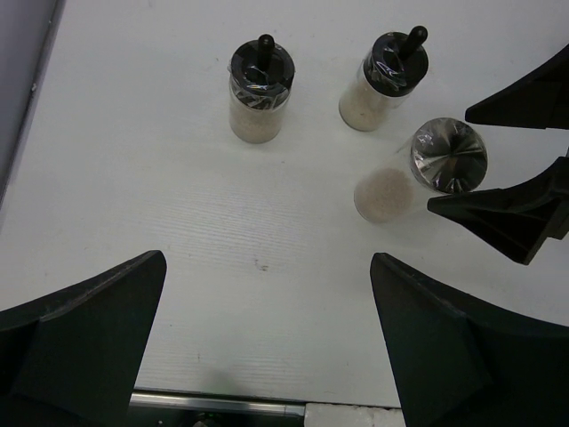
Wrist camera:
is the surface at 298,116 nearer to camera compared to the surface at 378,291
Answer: No
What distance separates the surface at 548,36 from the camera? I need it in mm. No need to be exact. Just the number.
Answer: 514
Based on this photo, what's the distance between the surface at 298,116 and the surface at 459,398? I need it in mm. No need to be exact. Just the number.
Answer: 396
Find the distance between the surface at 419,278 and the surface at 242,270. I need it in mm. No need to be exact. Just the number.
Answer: 297
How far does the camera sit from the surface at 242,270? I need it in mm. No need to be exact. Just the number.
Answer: 391
